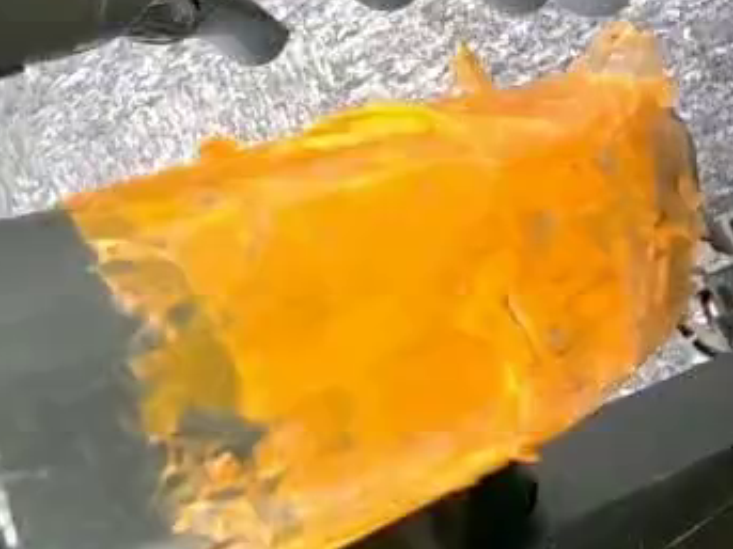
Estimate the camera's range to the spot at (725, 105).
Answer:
21.4 inches
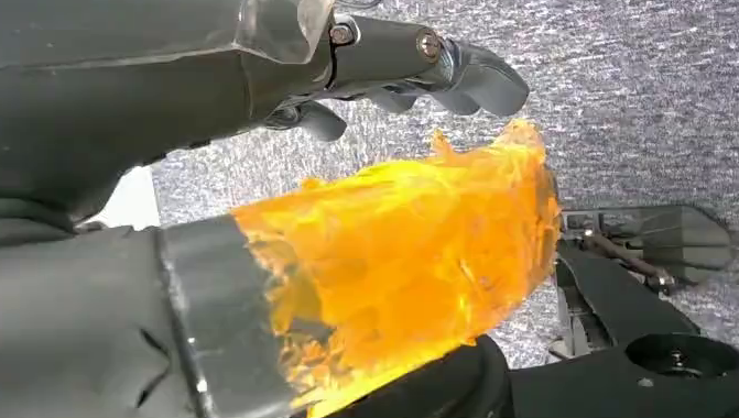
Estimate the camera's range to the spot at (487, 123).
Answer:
23.4 inches
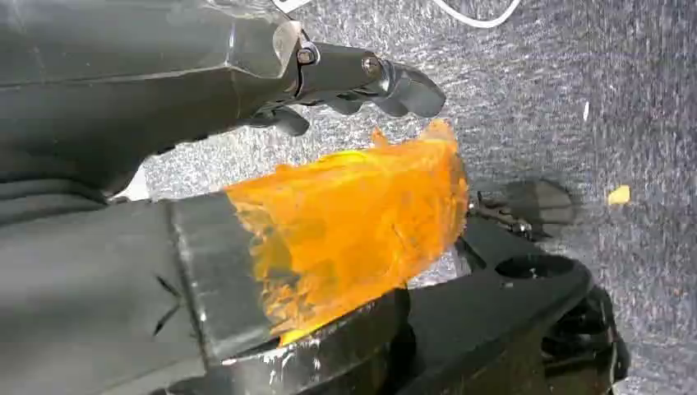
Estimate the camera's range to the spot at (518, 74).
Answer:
19.5 inches
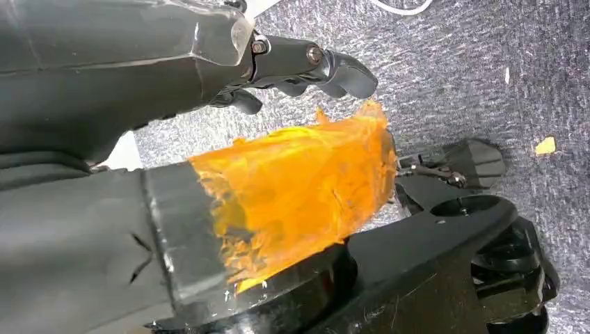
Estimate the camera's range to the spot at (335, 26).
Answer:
23.0 inches
